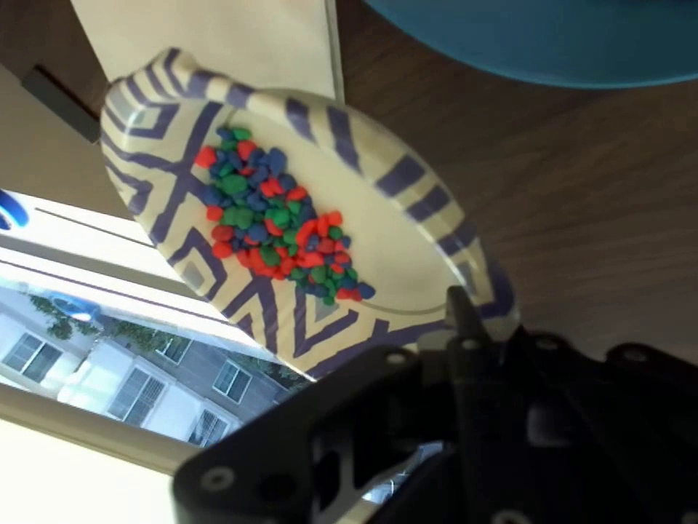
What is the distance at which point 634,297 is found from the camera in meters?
0.300

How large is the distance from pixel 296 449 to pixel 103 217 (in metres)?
0.832

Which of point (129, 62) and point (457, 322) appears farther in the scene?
point (129, 62)

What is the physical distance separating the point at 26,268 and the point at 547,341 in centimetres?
109.5

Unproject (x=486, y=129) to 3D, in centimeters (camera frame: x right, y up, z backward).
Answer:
(6.4, 6.2, -24.6)

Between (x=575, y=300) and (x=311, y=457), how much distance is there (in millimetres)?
272

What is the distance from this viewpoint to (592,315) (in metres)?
0.326

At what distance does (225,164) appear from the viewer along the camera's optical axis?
0.193m

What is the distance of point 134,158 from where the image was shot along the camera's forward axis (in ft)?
0.606

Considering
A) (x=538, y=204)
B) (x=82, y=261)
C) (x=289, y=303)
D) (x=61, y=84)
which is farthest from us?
(x=82, y=261)

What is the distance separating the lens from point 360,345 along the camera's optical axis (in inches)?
8.53

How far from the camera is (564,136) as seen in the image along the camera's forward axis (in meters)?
0.235

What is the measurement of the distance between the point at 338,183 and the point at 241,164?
0.037 meters

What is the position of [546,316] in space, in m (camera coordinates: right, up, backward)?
(0.129, -0.036, -0.343)

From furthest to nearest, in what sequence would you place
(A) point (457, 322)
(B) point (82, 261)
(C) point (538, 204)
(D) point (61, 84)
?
(B) point (82, 261)
(D) point (61, 84)
(C) point (538, 204)
(A) point (457, 322)

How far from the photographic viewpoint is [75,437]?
685mm

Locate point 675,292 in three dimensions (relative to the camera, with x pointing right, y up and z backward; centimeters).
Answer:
(18.1, -1.7, -28.7)

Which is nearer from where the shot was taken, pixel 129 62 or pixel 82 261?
pixel 129 62

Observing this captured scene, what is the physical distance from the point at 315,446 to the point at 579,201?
0.215m

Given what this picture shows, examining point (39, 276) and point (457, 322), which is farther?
point (39, 276)

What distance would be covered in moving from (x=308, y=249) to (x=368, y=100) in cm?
9.3

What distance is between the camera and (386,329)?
0.211 meters

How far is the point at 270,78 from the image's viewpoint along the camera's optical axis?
10.19 inches
